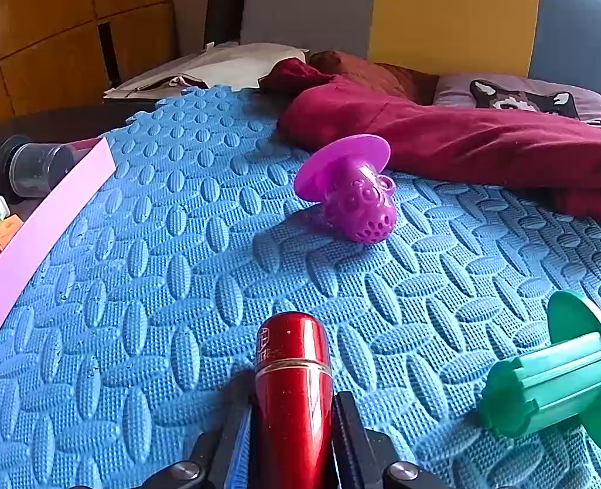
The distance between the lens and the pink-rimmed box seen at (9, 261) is 14.9 centimetres.
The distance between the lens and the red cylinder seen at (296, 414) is 9.6 centimetres.
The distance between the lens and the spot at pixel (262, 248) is 18.6 centimetres.
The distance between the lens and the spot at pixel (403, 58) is 75.3 centimetres.
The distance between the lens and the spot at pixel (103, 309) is 15.6 centimetres.
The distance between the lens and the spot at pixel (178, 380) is 12.9 centimetres.
